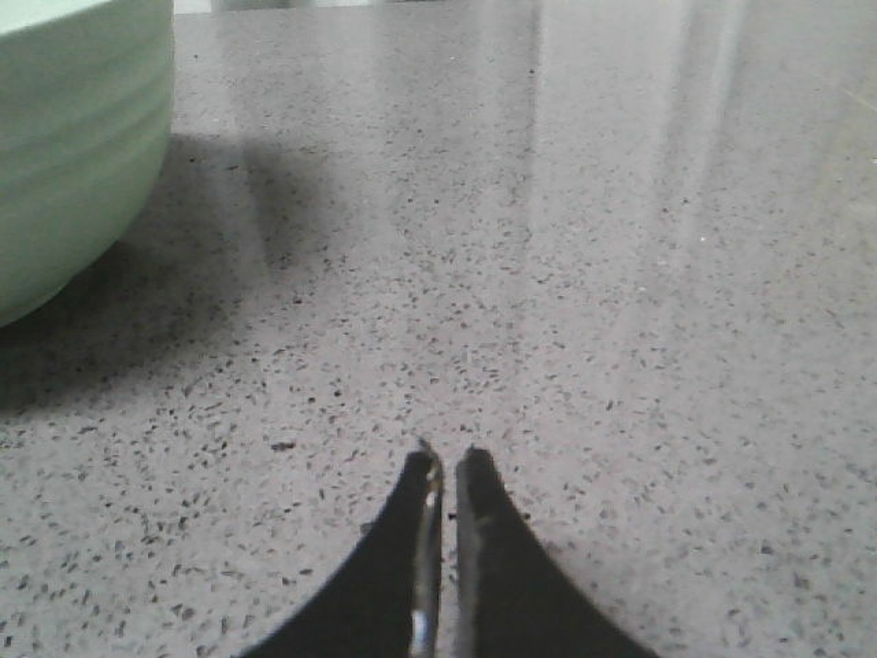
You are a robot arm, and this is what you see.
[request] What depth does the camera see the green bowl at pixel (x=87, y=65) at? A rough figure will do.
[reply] The depth is 166 mm.
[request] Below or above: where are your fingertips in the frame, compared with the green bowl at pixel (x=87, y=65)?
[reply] In the frame, the fingertips are below the green bowl at pixel (x=87, y=65).
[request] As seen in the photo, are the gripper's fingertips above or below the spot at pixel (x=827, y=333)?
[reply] The gripper's fingertips appear below the spot at pixel (x=827, y=333) in the photo.
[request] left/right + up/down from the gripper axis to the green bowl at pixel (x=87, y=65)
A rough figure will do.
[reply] Move the gripper 87 mm to the left and 70 mm up.
